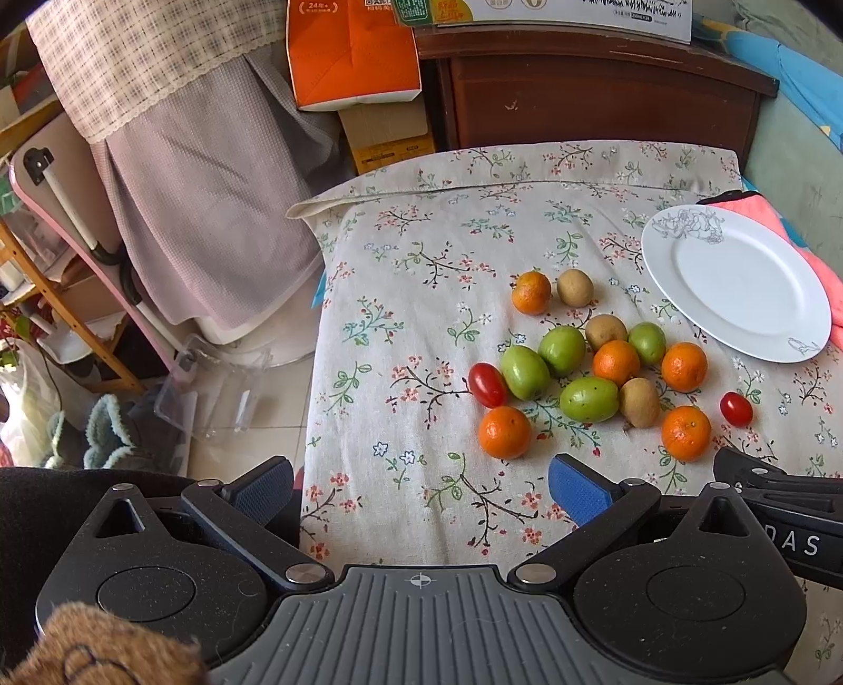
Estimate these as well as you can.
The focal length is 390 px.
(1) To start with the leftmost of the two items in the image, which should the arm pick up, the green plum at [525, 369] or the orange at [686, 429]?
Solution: the green plum
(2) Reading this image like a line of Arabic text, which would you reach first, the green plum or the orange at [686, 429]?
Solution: the orange
